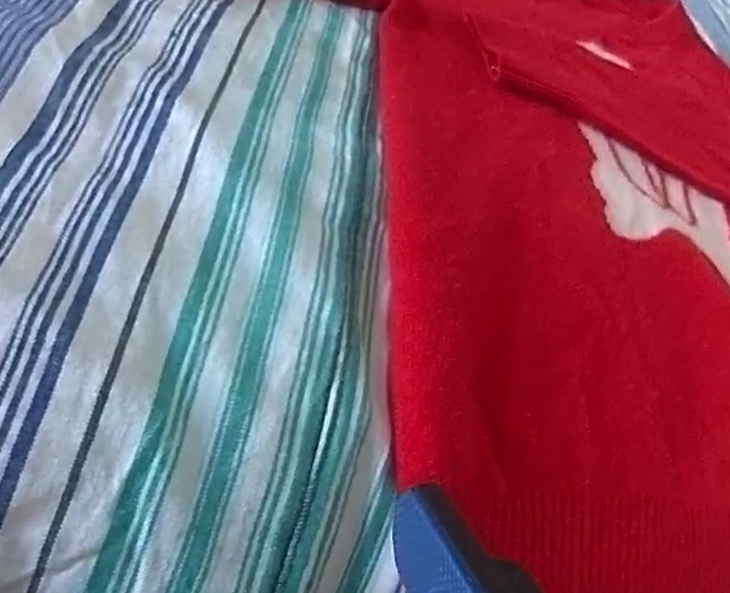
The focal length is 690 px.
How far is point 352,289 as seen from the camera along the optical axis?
0.225 meters

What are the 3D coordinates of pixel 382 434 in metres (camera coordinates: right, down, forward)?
(0.006, 0.040, 0.201)

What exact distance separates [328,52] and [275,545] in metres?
0.223

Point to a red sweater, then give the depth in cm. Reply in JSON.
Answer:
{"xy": [621, 283], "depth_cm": 28.0}

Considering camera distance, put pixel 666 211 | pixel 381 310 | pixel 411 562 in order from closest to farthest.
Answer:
pixel 411 562 → pixel 381 310 → pixel 666 211

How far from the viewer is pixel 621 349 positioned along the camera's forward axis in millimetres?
256

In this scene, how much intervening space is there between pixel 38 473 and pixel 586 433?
6.95 inches

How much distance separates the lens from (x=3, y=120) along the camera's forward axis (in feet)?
0.684

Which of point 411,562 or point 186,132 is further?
point 186,132

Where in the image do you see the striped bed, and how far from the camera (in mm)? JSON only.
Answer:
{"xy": [10, 239], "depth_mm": 183}

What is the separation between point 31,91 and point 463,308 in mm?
173

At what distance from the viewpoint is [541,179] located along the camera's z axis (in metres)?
0.303

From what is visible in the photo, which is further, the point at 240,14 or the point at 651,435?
the point at 240,14

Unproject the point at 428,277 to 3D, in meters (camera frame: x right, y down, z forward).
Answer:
(0.022, -0.007, 0.234)

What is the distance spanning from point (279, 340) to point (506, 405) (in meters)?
0.078

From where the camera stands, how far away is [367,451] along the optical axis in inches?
7.72

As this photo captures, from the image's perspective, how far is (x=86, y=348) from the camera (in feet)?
0.576

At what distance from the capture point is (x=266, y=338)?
202mm

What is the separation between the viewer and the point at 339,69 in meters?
0.302
